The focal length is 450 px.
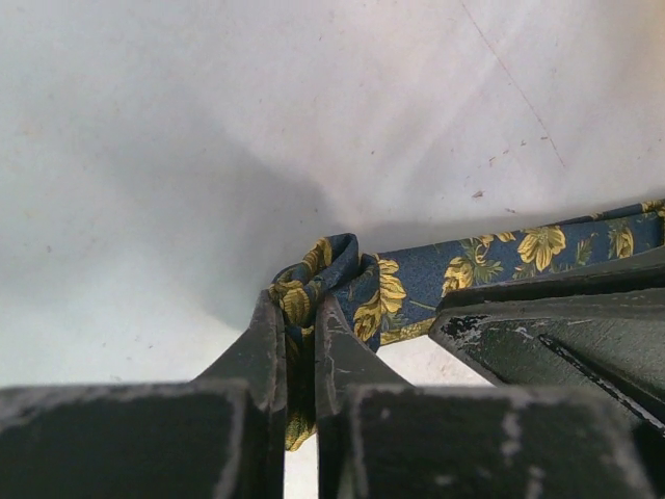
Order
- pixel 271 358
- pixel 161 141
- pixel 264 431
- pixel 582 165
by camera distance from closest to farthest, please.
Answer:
pixel 264 431
pixel 271 358
pixel 161 141
pixel 582 165

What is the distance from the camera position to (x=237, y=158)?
16.4 centimetres

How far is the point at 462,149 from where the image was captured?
22.8cm

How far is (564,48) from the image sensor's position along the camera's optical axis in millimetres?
261

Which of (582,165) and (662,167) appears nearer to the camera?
(582,165)

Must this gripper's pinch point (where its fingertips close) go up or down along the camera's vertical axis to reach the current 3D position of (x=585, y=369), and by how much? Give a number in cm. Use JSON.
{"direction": "down", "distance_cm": 1.9}

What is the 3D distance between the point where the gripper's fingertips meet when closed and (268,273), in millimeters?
36

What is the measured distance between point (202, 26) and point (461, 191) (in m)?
0.146

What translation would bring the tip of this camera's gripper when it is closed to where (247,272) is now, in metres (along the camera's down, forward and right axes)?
(-0.009, 0.025, -0.024)

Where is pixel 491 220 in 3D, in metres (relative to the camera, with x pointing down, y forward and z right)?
(-0.016, 0.250, 0.087)

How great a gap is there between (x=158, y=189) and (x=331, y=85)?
0.081 metres

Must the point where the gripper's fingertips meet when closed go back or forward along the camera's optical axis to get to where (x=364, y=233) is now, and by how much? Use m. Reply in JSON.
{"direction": "forward", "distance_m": 0.053}

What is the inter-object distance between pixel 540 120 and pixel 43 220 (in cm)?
25.1

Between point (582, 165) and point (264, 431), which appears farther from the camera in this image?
point (582, 165)

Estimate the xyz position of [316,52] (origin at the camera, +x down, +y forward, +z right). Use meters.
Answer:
(-0.077, 0.175, -0.007)

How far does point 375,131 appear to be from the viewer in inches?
7.75

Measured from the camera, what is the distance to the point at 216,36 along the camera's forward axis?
0.502 ft

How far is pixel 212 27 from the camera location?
0.152m

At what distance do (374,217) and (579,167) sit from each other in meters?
0.165

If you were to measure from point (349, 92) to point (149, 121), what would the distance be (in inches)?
3.25

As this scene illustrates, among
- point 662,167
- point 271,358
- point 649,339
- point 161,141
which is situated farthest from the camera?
point 662,167

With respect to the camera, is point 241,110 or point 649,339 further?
point 241,110

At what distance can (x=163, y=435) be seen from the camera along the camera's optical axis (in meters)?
0.031

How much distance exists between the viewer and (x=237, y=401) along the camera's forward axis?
36mm

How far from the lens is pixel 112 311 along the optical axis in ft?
0.489

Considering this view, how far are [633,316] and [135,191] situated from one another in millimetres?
156

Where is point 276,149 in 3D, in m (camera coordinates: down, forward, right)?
(-0.039, 0.172, -0.022)
